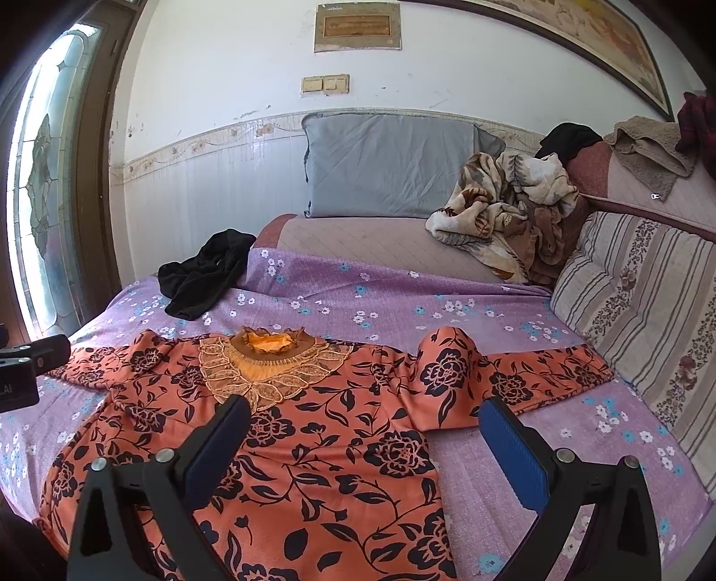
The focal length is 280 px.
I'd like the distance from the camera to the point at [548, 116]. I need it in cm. I'd say 71.0 cm.
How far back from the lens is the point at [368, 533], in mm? Roughly 180 mm.
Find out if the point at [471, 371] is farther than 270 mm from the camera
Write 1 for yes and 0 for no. 1
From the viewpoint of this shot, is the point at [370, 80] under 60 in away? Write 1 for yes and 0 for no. 1
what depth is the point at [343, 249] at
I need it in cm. Looks like 68.5 cm.
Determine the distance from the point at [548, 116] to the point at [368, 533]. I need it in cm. Roughly 137.7 cm in a straight line.
